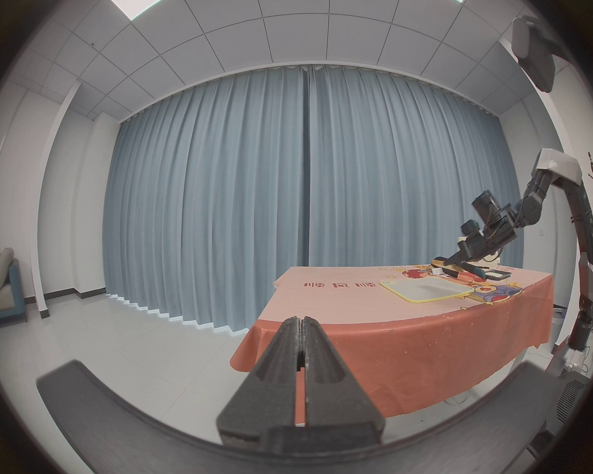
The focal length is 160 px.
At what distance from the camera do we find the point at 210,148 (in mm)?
1422

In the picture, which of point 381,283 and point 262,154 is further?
point 262,154

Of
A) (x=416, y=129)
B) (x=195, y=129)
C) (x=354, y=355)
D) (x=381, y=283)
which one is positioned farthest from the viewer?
(x=195, y=129)

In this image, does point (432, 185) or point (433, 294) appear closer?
point (433, 294)

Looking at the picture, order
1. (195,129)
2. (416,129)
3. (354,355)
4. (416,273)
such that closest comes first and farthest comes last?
1. (354,355)
2. (416,273)
3. (416,129)
4. (195,129)

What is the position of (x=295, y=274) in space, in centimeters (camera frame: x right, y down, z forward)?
(-0.3, 15.9, 69.3)

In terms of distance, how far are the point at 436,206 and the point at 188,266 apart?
2.449m

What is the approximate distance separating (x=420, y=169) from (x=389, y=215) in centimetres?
57.8

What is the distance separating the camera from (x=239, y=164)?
1.371 meters

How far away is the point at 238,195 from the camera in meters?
1.389

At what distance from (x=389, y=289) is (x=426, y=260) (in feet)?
4.050

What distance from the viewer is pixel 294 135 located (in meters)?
1.323

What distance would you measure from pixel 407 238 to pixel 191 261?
2.015 meters

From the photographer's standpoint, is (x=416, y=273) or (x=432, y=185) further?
(x=432, y=185)

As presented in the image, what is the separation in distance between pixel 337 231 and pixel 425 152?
3.945 feet

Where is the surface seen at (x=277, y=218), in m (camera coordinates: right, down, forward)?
(-0.155, -0.152, 1.324)

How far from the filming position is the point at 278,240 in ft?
4.386

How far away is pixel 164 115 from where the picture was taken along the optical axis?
4.664 feet

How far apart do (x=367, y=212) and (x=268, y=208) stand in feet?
2.708

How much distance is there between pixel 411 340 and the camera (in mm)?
225

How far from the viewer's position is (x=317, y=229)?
4.275 feet

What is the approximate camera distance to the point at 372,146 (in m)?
1.279

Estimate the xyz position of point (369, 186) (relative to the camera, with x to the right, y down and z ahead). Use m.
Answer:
(0.623, -0.427, 1.291)
